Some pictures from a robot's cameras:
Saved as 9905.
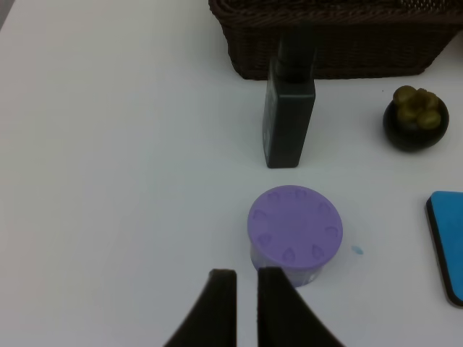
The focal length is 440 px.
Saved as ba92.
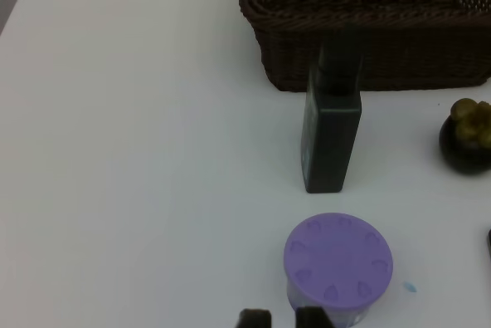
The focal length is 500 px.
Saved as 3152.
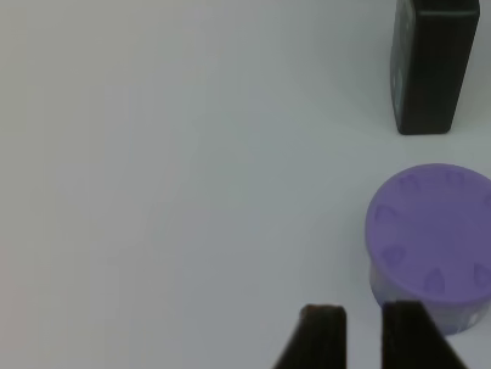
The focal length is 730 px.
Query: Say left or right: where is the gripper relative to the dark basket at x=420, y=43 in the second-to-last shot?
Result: left
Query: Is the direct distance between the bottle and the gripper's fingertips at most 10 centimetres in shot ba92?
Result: Nope.
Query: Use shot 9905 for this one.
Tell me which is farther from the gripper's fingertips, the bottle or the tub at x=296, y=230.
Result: bottle
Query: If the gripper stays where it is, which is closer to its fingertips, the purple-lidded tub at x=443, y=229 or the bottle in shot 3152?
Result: purple-lidded tub
